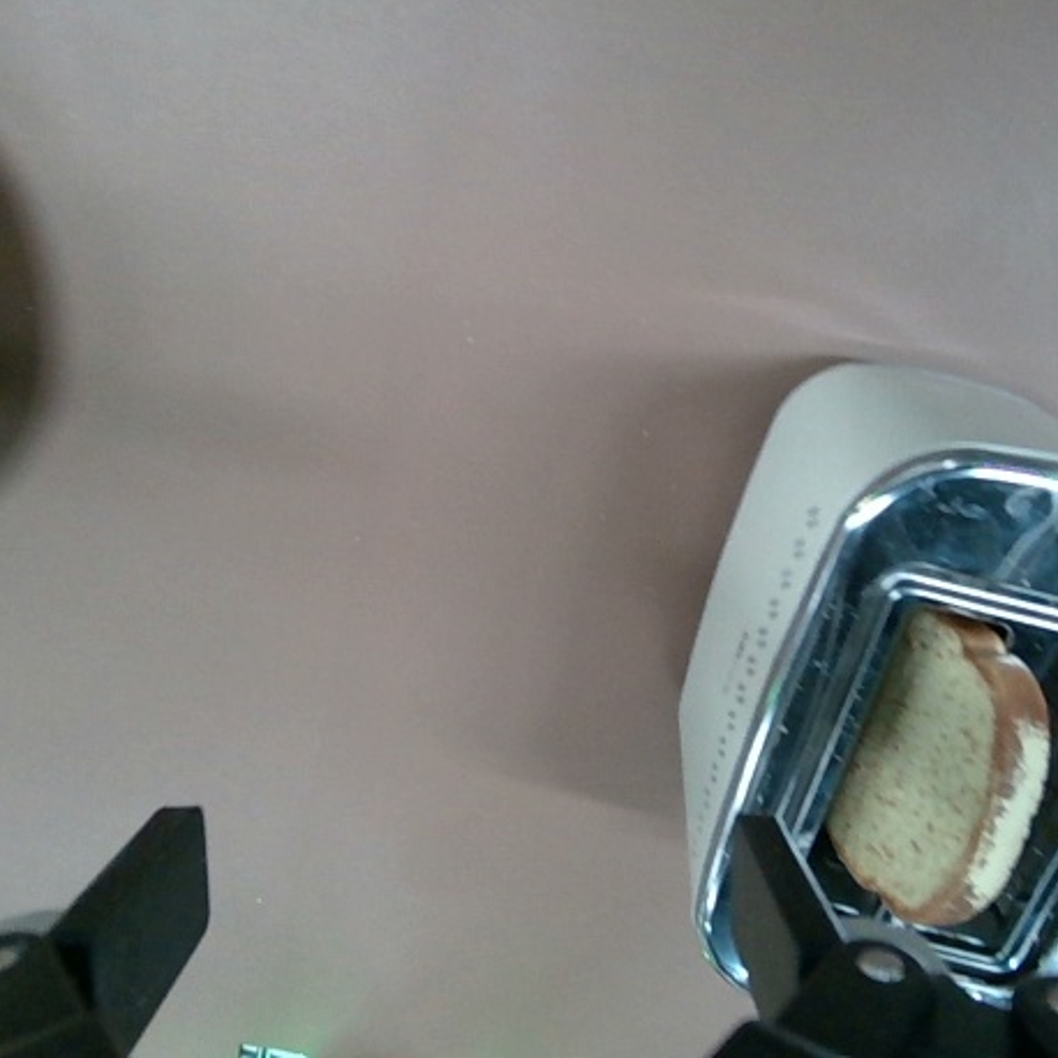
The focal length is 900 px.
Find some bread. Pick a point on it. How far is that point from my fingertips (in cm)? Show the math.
Where the fingertips would meet: at (478, 833), depth ≈ 16.4 cm
Bread: at (939, 765), depth ≈ 30.1 cm
Forward = object depth − fingertip depth = 30.1 − 16.4 = 13.7 cm
Right of the fingertips ≈ 14.7 cm
Down from the fingertips ≈ 2.8 cm
Straight-line distance = √(forward² + right² + down²) = √(13.7² + 14.7² + 2.8²) = 20.3 cm
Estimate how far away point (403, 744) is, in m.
0.559
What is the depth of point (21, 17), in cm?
43.9
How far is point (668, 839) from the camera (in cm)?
56.3
